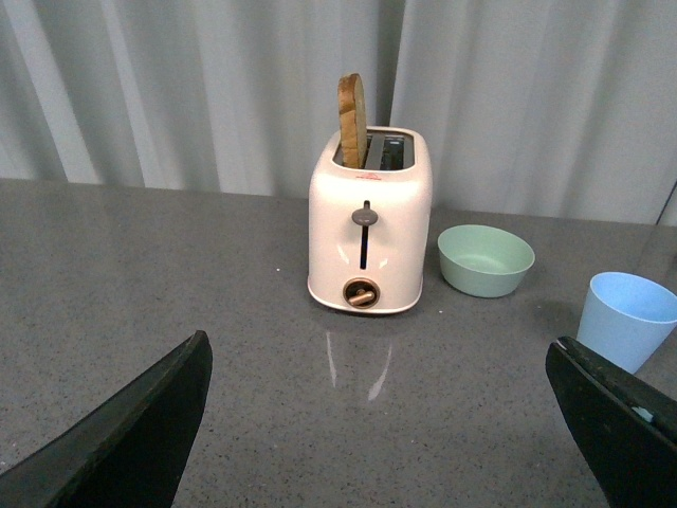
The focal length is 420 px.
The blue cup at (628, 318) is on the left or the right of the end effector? right
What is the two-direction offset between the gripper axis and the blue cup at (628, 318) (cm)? right 25.1 cm and down 16.2 cm
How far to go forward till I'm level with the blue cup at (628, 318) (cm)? ~21.9 cm
